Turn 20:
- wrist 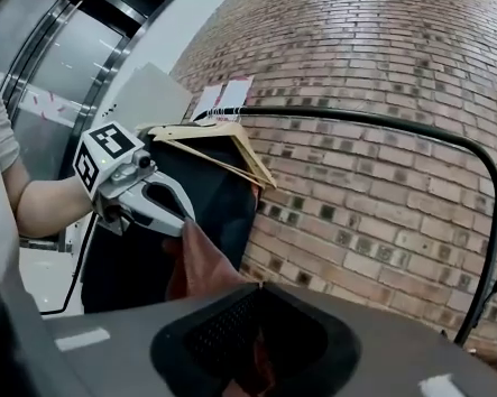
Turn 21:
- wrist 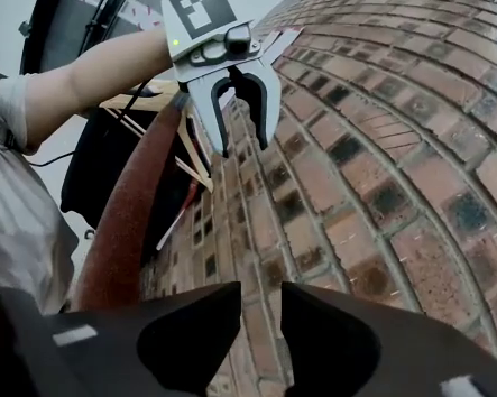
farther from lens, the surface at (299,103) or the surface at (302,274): the surface at (299,103)
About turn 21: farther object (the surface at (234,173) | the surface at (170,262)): the surface at (170,262)
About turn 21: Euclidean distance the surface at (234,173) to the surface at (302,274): 317mm
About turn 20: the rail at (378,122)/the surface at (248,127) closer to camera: the rail at (378,122)
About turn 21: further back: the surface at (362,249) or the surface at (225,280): the surface at (225,280)
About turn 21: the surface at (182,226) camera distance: 631mm
